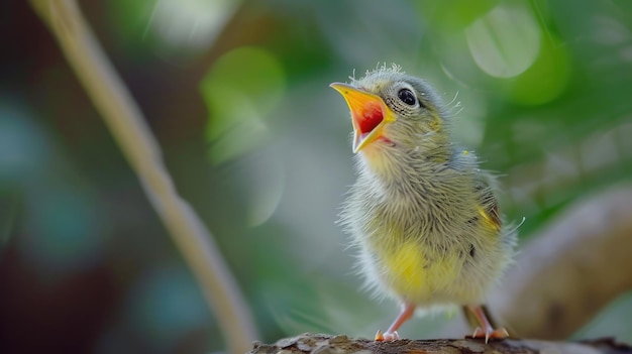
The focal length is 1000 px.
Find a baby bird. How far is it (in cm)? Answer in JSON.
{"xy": [420, 203], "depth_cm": 24.8}
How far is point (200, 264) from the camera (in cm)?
32.5
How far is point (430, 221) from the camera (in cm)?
24.5
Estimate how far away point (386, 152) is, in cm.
24.4
